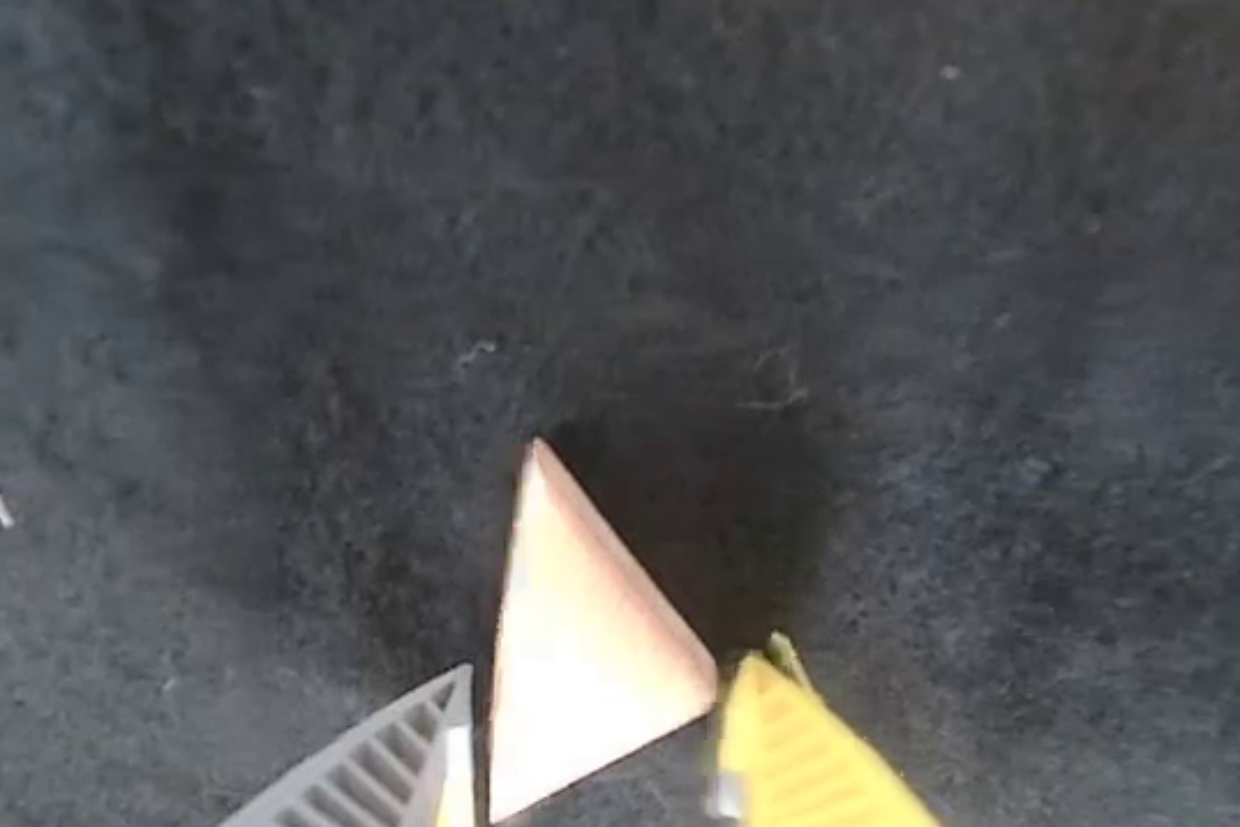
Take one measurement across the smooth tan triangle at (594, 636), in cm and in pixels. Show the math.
True size ≈ 2.2 cm
Edges: (500, 630), (703, 645)
Size in pixels = √((703 − 500)² + (645 − 630)²) = 204 px
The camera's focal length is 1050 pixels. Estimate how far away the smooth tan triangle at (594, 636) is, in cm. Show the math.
Depth = focal length × true size ÷ size in pixels = 1050 × 2.2 ÷ 204 = 11.3 cm
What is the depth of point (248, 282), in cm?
10.0
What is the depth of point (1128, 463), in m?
0.105
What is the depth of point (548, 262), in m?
0.098
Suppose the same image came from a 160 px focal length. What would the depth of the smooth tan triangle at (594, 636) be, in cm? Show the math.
Depth = focal length × true size ÷ size in pixels = 160 × 2.2 ÷ 204 = 1.7 cm
